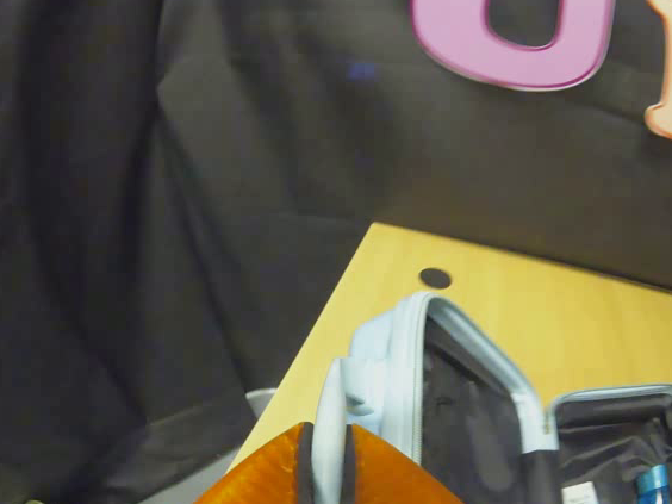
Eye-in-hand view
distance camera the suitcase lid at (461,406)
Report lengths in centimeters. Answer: Roughly 30.4 centimeters.
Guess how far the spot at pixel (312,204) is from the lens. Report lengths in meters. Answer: Roughly 0.697 meters.
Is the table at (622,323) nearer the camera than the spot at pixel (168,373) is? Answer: Yes.
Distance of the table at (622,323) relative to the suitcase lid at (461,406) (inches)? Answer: Roughly 15.1 inches.
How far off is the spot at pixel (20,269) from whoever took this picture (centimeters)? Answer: Roughly 40.4 centimeters.
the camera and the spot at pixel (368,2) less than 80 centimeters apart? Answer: Yes.
